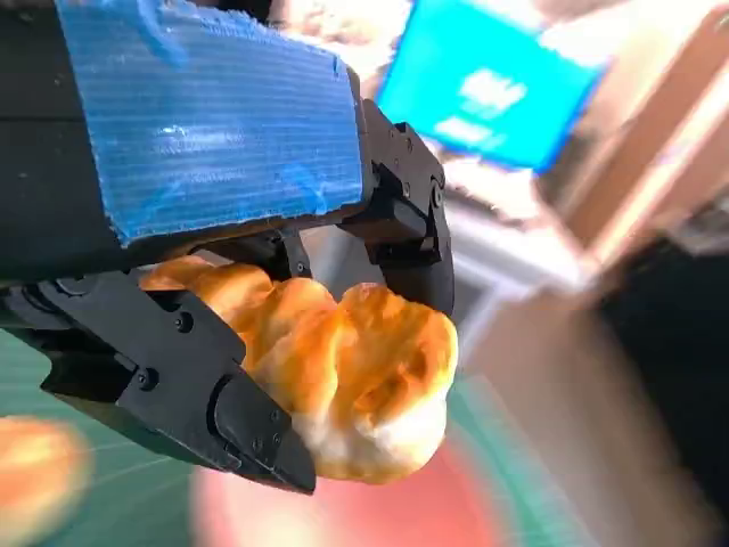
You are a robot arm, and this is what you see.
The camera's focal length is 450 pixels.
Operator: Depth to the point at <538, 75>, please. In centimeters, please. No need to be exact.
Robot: The camera is 113 centimeters from the point at <538, 75>.
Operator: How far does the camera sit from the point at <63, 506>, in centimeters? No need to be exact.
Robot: It's roughly 29 centimeters from the lens.
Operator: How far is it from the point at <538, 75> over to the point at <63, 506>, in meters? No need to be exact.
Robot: roughly 1.24 meters
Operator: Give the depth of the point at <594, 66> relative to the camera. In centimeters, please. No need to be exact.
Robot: Depth: 117 centimeters.
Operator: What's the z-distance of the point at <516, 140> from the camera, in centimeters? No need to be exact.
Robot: Somewhere near 123 centimeters.
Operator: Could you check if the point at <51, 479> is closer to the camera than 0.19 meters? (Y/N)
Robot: N
